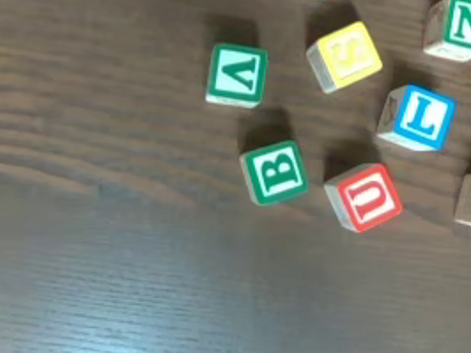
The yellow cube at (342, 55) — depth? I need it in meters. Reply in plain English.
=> The distance between the lens and the yellow cube at (342, 55) is 0.326 meters.
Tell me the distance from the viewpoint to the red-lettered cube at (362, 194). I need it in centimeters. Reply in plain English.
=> The z-distance from the camera to the red-lettered cube at (362, 194) is 32.4 centimeters.
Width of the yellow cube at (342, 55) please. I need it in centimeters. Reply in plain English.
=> From the image, the width of the yellow cube at (342, 55) is estimated at 3.7 centimeters.
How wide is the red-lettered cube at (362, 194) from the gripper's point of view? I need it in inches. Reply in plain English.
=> The real width of the red-lettered cube at (362, 194) is roughly 1.4 inches.
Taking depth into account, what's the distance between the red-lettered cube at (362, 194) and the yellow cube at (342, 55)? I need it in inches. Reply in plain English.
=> Measured in 3D, the distance from the red-lettered cube at (362, 194) to the yellow cube at (342, 55) is 3.1 inches.
